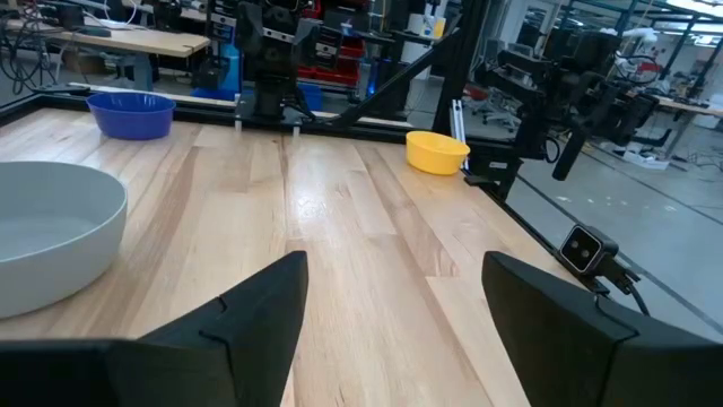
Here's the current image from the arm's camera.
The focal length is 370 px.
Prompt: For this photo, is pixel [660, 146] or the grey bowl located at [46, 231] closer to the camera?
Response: The grey bowl located at [46, 231]

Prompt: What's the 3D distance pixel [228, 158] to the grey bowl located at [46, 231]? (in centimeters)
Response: 27.3 cm

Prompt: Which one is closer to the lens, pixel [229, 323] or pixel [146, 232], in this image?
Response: Pixel [229, 323]

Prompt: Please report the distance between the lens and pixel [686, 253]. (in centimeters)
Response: 269.1 cm

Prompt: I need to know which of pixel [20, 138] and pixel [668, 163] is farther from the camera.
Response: Pixel [668, 163]

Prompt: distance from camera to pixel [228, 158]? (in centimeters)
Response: 57.6 cm

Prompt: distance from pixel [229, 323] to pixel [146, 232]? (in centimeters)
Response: 36.6 cm

